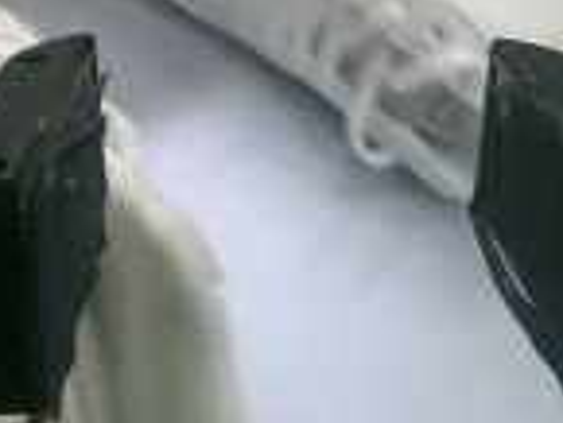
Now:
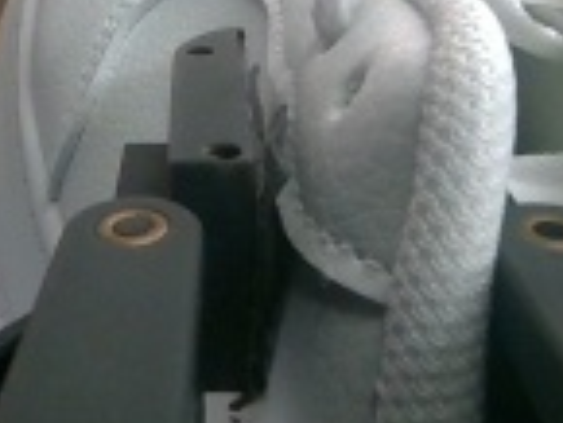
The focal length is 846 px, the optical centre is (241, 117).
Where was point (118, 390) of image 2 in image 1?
on the gripper
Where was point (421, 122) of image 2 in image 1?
moved
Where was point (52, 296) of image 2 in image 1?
on the gripper
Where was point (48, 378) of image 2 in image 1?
on the gripper
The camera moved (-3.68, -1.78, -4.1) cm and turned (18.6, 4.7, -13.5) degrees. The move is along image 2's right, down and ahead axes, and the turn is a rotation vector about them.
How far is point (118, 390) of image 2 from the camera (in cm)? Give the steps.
In image 1: it moves with the camera, so can't triangulate
Depth by eye ≈ 5.8 cm
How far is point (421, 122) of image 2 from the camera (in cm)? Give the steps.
In image 1: it moved, so can't triangulate
Depth by eye ≈ 8.4 cm
